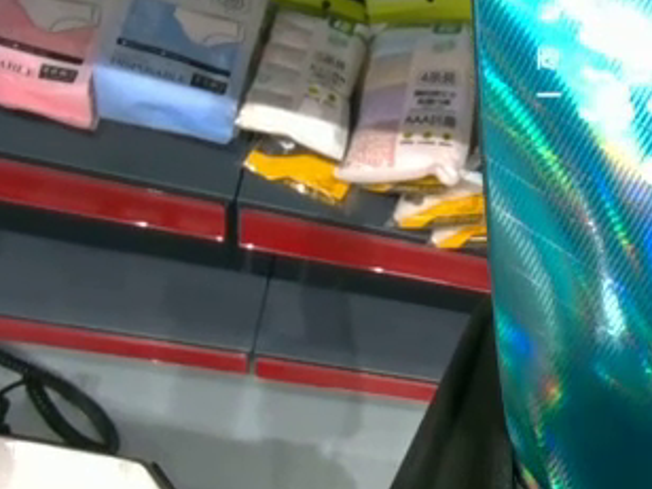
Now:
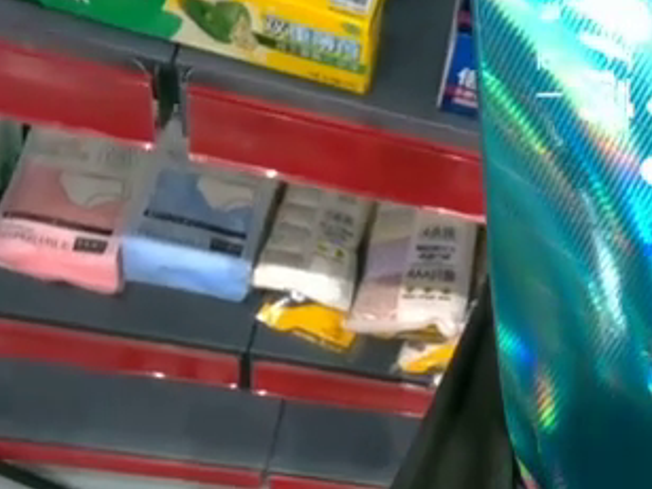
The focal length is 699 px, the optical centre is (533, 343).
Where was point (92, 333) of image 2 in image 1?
[65, 172]
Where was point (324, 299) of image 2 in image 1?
[316, 147]
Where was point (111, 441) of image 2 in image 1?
[87, 317]
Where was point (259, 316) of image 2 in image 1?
[246, 163]
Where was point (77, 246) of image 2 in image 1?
[43, 74]
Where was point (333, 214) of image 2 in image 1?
[324, 57]
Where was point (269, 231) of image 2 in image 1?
[256, 70]
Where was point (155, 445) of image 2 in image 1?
[134, 323]
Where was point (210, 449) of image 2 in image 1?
[193, 329]
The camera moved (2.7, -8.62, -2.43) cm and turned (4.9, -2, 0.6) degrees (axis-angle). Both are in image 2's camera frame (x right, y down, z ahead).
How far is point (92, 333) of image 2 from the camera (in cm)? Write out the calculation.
Match in image 1: (65, 172)
Lens distortion: small
With the camera's turn undone = (65, 172) rotated by (-4.9, 2, -0.6) degrees = (105, 242)
Shift in y = 242 - 333 = -91 px
Pixels from centre = 242 - 343 = -101 px
Depth = (focal length · move down - pixels from centre · move ahead) / shift = (699 · (-8.62) - (-101) · (-2.43)) / (-91) = (-6025.38 - 245.43) / (-91) = -6270.81 / (-91) = 68.9 cm
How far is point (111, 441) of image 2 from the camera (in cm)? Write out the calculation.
Match in image 1: (87, 317)
Lens distortion: small
With the camera's turn undone = (87, 317) rotated by (-4.9, 2, -0.6) degrees = (120, 381)
Shift in y = 381 - 441 = -60 px
Pixels from centre = 381 - 343 = 38 px
Depth = (focal length · move down - pixels from centre · move ahead) / shift = (699 · (-8.62) - 38 · (-2.43)) / (-60) = (-6025.38 - (-92.34)) / (-60) = -5933.04 / (-60) = 98.9 cm
